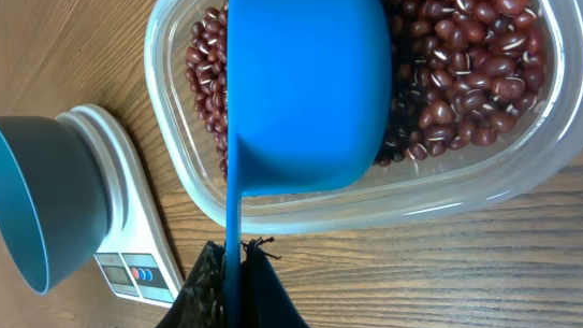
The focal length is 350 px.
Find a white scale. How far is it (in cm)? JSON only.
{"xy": [134, 259], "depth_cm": 35.1}
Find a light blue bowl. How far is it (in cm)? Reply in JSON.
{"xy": [44, 187], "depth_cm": 26.2}
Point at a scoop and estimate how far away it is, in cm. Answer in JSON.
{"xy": [308, 52], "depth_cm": 9.6}
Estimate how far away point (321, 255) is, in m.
0.220
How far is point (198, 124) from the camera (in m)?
0.181
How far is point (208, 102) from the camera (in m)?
0.170
